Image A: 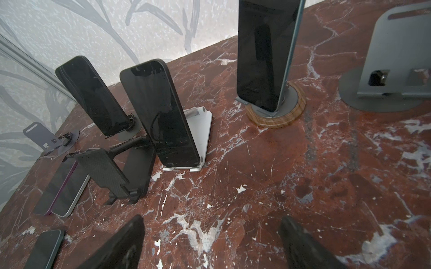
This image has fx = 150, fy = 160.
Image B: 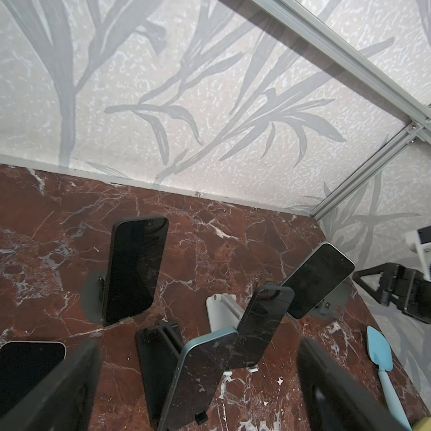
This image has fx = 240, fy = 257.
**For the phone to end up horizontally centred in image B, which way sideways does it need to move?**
Left

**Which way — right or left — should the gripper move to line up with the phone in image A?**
Left

